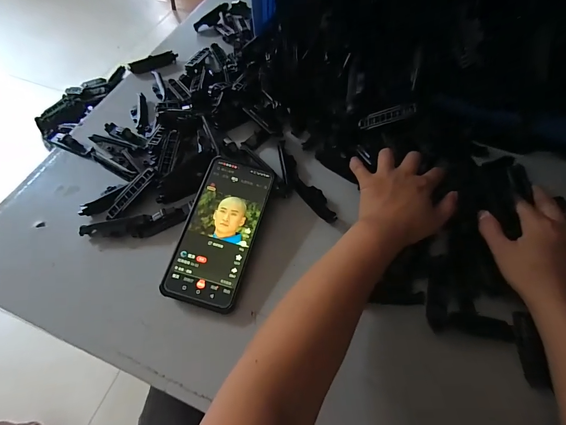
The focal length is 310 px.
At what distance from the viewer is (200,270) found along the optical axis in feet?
1.07

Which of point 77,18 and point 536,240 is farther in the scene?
point 77,18

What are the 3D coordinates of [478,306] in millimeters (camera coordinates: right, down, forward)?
(200, 96, 311)

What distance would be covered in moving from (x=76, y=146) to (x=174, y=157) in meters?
0.15

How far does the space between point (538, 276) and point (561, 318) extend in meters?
0.04

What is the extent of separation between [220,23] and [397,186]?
1.540 ft

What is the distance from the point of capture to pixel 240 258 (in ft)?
1.09

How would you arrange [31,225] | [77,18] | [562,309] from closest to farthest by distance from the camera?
1. [562,309]
2. [31,225]
3. [77,18]

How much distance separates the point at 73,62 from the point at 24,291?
1914 millimetres

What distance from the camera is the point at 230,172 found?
365mm

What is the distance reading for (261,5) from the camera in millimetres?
428

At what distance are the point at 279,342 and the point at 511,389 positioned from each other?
0.776 ft

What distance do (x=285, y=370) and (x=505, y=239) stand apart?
0.27m

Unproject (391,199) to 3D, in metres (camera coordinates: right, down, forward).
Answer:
(0.115, -0.013, 0.322)

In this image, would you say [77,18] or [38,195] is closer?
[38,195]

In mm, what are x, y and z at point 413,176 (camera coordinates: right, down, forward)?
(145, -40, 339)

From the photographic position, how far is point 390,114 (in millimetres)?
401

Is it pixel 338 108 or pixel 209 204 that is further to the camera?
pixel 338 108

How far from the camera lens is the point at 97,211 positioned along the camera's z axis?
374 millimetres

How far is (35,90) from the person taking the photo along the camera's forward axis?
159.8 centimetres

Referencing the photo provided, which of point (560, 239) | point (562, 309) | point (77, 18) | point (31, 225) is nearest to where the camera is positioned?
point (562, 309)

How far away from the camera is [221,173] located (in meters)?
0.36

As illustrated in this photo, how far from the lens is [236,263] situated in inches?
12.95
